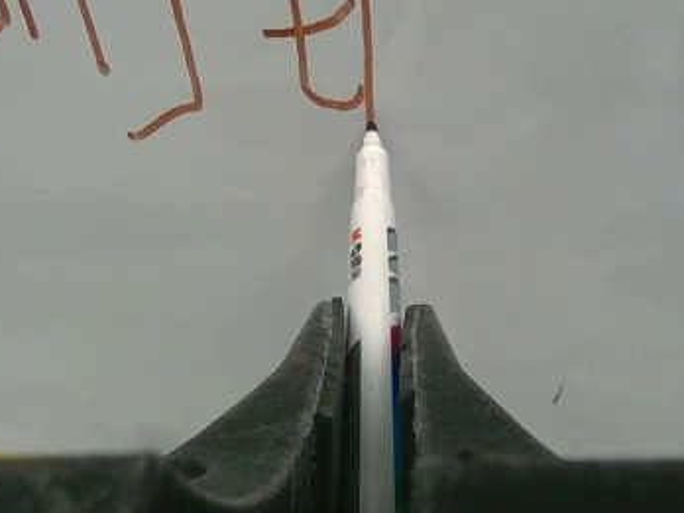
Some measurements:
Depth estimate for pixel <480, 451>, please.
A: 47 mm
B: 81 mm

B

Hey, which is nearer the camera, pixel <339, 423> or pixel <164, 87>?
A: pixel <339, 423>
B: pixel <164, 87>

A

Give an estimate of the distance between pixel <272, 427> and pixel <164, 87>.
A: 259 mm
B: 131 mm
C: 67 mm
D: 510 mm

B

